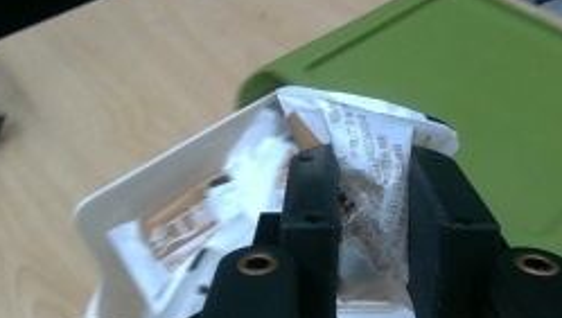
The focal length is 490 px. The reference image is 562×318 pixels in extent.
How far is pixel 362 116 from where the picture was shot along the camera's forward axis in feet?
0.36

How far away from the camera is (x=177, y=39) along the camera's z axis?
0.46 meters

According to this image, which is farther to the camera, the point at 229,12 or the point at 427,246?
the point at 229,12

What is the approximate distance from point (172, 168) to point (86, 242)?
4.5cm

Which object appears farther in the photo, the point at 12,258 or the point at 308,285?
the point at 12,258

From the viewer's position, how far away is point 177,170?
0.21 m

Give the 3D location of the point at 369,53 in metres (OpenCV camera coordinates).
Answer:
(0.040, -0.048, 0.221)

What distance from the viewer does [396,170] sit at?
10.1cm

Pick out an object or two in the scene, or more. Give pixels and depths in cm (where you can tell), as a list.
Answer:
- sachet (373, 161)
- white box (107, 210): 20.2 cm

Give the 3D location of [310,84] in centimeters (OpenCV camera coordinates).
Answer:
(1.3, -3.1, 20.8)

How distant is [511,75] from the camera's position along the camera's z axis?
0.21 metres

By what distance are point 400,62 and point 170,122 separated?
216 millimetres

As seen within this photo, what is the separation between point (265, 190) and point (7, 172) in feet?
0.79

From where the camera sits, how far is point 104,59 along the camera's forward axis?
44.2 centimetres

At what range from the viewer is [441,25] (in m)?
0.23

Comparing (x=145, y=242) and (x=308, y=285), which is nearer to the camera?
(x=308, y=285)

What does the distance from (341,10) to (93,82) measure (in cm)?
23.4

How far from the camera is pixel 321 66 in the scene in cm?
21.6
